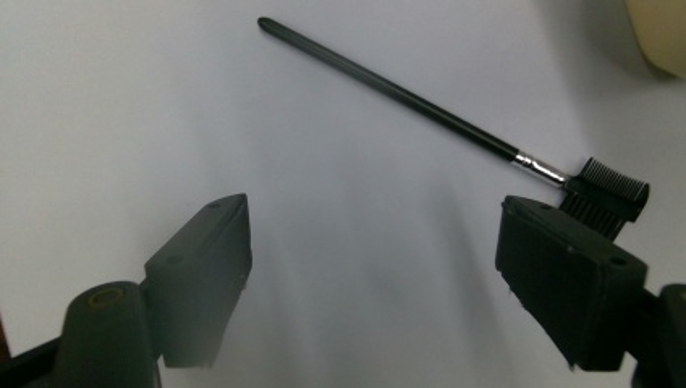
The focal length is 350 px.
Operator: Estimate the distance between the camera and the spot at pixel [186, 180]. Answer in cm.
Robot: approximately 15.1cm
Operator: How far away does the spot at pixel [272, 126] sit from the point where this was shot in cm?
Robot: approximately 14.6cm
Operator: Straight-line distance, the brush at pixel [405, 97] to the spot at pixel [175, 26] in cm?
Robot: approximately 10.1cm
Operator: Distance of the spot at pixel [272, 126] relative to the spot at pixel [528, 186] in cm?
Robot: approximately 10.5cm
